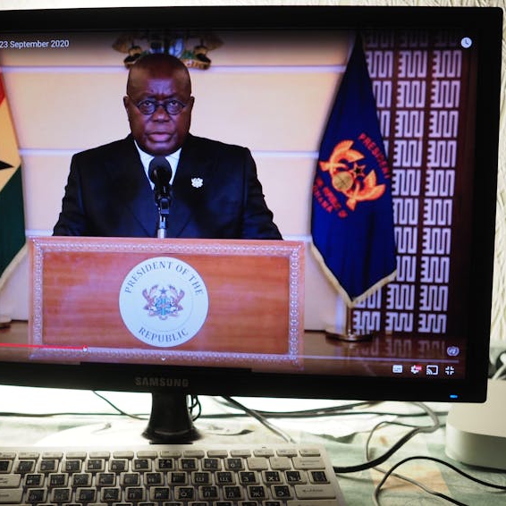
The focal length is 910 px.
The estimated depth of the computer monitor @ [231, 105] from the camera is 74.1 cm.
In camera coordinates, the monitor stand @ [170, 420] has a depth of 81.4 cm.
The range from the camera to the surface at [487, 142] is 71.6 cm.
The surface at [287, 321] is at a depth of 74.3 cm.
